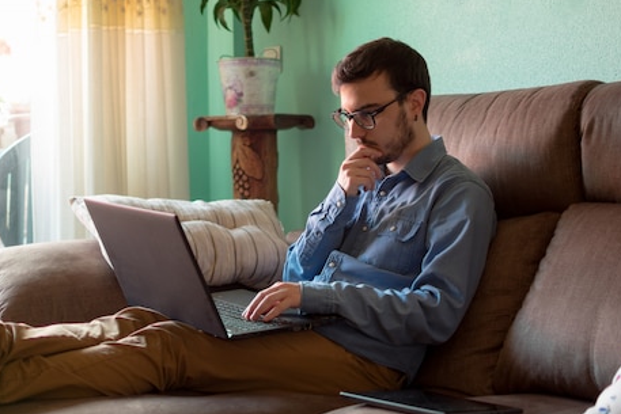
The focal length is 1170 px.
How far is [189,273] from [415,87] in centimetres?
68

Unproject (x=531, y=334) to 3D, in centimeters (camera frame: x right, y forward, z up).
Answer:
(41, 219, -24)

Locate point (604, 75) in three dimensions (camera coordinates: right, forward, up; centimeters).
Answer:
(66, 265, 30)

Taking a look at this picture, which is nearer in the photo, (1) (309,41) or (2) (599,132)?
(2) (599,132)

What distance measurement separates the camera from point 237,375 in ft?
7.31

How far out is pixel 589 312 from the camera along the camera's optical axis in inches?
82.5

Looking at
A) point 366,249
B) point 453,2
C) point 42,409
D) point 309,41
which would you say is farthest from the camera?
point 309,41

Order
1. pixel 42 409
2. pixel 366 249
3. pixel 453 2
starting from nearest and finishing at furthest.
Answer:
pixel 42 409 → pixel 366 249 → pixel 453 2

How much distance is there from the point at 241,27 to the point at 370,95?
1553mm

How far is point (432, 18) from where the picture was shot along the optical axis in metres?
3.12

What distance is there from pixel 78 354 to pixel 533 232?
36.5 inches

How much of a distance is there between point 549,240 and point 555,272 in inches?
5.2

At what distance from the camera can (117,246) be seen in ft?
7.94

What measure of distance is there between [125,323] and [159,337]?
0.12m

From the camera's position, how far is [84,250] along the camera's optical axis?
8.97ft

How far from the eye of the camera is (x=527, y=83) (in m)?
2.85

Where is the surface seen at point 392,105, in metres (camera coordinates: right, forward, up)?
(0.17, 2.46, 0.21)

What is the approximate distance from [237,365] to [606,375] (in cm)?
69

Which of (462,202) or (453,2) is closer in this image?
(462,202)

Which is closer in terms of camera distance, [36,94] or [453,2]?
[453,2]

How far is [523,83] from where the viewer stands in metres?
2.86

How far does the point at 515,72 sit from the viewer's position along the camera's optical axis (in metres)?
2.88

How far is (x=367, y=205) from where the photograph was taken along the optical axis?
257 cm
